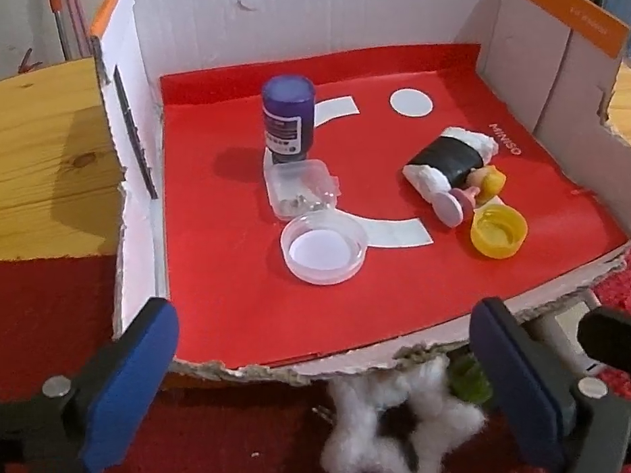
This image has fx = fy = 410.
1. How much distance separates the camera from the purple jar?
199 millimetres.
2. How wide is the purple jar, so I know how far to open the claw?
26 millimetres.
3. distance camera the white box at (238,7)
249 millimetres.
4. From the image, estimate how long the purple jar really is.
46 millimetres.
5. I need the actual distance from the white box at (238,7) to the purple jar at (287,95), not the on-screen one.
96 millimetres.
